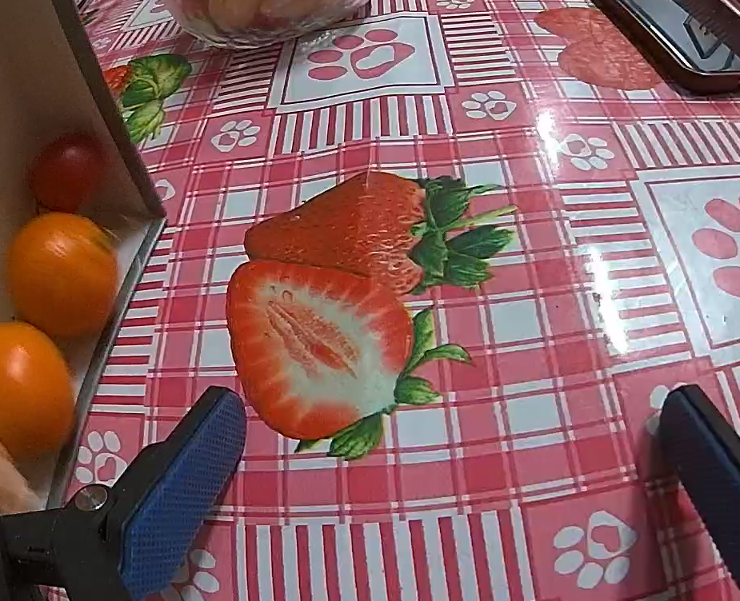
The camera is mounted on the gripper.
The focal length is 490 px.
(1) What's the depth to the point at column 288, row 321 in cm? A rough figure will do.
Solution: 13 cm
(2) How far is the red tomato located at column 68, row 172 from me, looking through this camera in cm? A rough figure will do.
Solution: 13 cm
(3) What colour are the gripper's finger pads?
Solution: Blue
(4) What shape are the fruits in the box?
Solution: Round
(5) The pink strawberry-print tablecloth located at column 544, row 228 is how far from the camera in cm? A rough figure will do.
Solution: 14 cm
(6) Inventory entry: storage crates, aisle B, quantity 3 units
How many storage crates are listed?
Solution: 3 units
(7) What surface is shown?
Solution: It is a table covered with a patterned, checked tablecloth.
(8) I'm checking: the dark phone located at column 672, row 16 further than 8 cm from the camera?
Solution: yes
